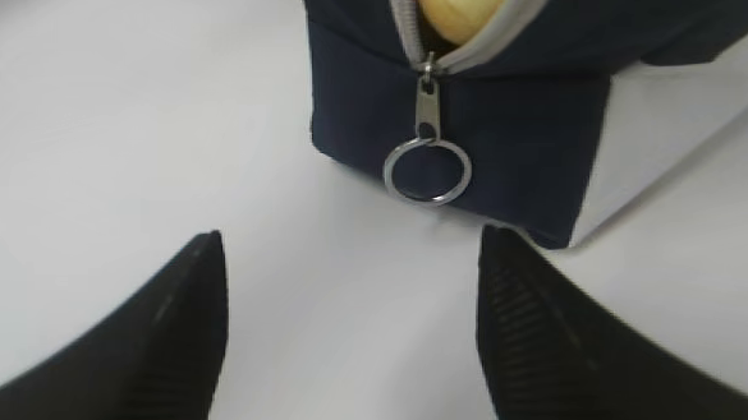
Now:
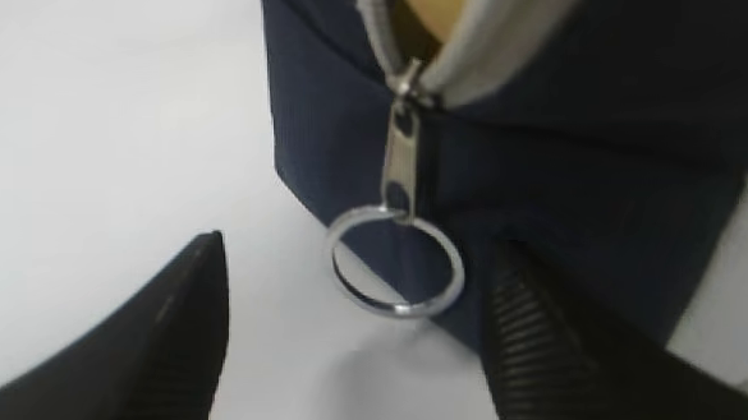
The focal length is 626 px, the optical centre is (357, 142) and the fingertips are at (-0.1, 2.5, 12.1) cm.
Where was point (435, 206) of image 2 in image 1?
[449, 131]
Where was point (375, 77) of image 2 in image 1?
[403, 65]
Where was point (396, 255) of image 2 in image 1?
[423, 167]
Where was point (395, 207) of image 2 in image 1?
[426, 137]
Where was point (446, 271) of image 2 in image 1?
[459, 169]
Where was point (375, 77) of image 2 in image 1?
[403, 65]
